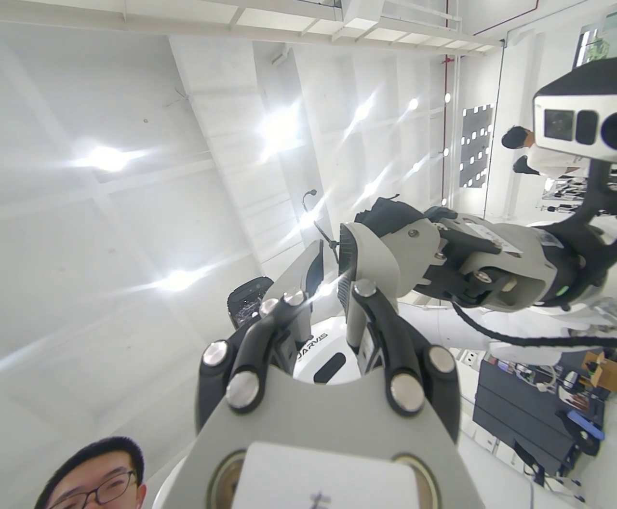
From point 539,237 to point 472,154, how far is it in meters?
7.20

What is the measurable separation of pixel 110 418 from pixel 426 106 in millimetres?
7427

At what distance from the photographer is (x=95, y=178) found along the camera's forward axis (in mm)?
1867

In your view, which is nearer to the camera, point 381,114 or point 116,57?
point 116,57

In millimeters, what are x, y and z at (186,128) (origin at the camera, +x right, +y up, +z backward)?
(-1484, 1150, -2259)

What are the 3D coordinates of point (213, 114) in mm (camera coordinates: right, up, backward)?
(-1117, 1213, -2111)

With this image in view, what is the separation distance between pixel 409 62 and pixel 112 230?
559.8cm

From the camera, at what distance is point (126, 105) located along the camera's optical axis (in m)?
1.95

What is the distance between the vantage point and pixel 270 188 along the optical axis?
2.73 meters

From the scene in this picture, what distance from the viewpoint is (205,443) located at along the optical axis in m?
0.05

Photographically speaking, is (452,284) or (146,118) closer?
(452,284)

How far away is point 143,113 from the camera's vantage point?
203.3 cm

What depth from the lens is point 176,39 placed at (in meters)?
1.79

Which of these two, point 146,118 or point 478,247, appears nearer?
point 478,247

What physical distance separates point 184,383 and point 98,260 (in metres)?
1.85

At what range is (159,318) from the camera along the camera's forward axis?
2504 mm

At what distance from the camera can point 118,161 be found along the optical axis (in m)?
1.95

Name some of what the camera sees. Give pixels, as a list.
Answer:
- tie (320,226)
